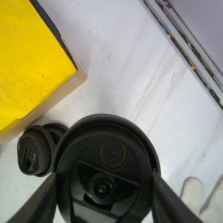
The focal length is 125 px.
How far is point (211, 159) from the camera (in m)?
0.221
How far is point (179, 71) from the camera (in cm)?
22.9
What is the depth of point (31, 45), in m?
0.220
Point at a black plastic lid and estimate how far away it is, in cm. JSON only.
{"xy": [105, 154], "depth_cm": 8.8}
